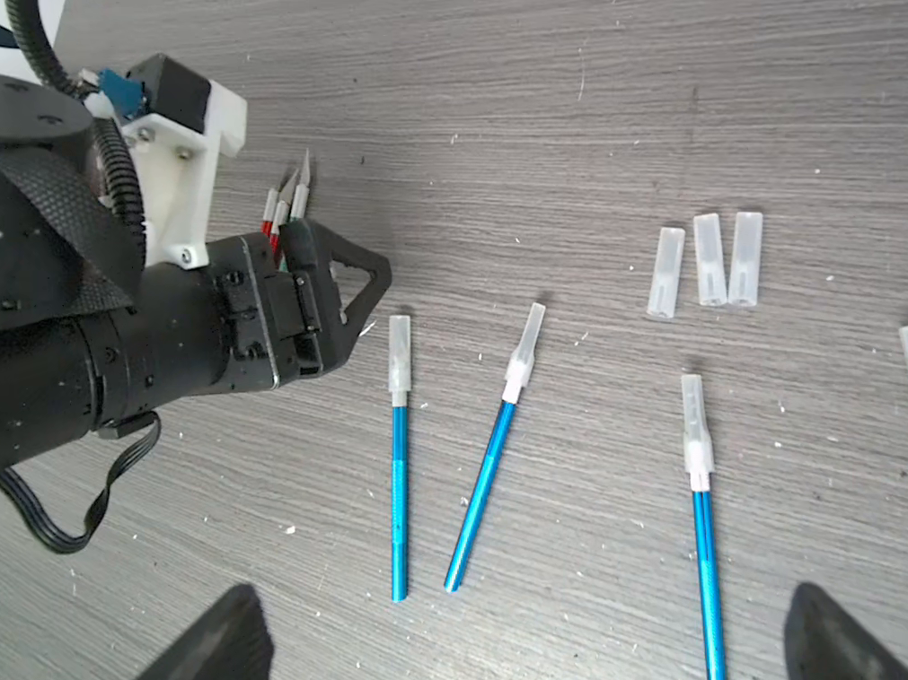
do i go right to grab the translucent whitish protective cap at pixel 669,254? yes
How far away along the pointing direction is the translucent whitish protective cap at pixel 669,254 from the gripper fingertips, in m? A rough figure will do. around 0.21 m
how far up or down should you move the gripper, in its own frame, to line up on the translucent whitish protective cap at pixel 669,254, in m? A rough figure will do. 0.04 m down
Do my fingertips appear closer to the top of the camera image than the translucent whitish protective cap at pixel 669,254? no
